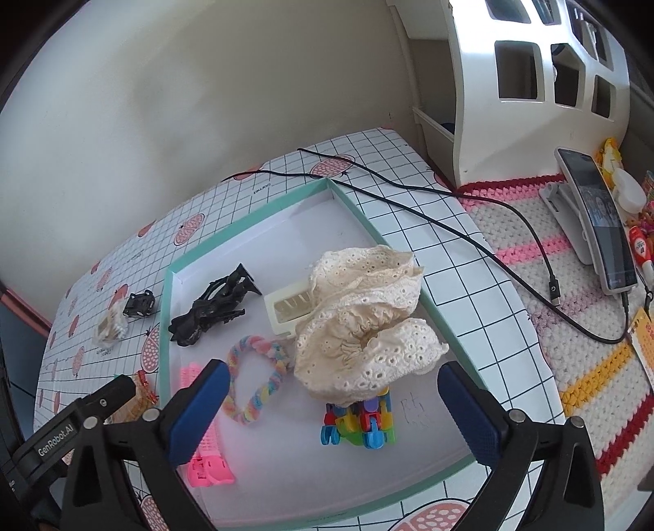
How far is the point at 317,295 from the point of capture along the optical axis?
16.2cm

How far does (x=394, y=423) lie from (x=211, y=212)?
399mm

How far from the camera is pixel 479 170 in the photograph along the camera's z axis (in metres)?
0.224

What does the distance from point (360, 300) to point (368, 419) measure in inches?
2.50

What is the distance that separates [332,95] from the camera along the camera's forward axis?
0.387m

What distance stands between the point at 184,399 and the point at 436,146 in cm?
49.8

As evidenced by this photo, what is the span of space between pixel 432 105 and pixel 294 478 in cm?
60.2

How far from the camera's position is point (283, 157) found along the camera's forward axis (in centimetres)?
40.7

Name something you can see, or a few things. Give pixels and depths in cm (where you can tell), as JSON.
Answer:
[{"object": "phone", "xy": [601, 221]}, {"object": "cream lace scrunchie", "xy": [364, 323]}, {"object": "black cable", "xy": [444, 226]}, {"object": "small multicoloured block toy", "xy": [360, 421], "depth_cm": 12.3}, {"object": "crocheted mat", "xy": [572, 368]}, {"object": "pastel braided hair tie", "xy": [254, 380]}]

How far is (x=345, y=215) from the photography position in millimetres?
260

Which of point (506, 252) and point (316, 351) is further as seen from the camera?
point (506, 252)

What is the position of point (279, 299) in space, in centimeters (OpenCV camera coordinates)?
(-3.9, 0.8, 18.5)

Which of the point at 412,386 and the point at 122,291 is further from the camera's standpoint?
the point at 122,291

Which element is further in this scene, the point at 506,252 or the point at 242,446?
the point at 506,252

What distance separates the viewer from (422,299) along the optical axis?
0.540 ft

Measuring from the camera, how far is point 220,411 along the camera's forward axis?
0.586 ft

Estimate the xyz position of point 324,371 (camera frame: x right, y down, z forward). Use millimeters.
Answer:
(-4, 47, 137)

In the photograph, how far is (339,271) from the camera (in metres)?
0.170
